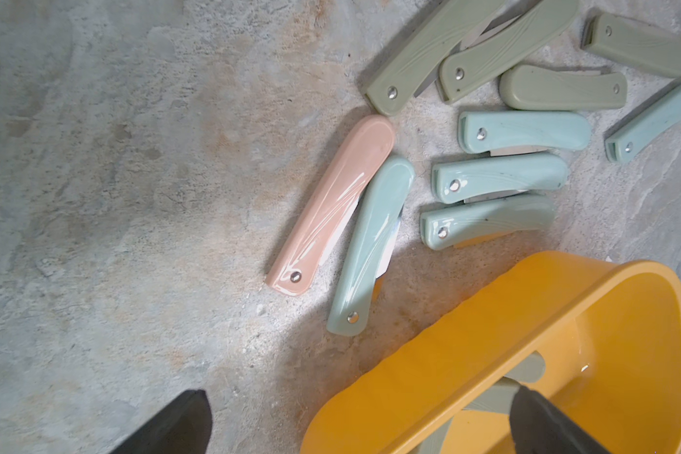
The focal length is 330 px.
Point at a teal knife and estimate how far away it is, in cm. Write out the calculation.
Pixel: (371, 244)
Edge pixels: (344, 335), (397, 155)
Apparent size = sqrt((397 - 344)^2 + (335 - 155)^2) = 188 px
Physical size: about 9.5 cm
Depth = focal length * physical size / apparent size = 330 * 9.5 / 188 = 16.7 cm
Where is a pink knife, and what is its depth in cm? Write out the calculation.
Pixel: (332, 203)
Edge pixels: (279, 291), (384, 118)
Apparent size = sqrt((384 - 279)^2 + (291 - 118)^2) = 202 px
Physical size: about 9.6 cm
Depth = focal length * physical size / apparent size = 330 * 9.6 / 202 = 15.7 cm
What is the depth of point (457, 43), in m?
0.17
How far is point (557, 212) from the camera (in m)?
0.23
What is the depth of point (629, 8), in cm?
21.3
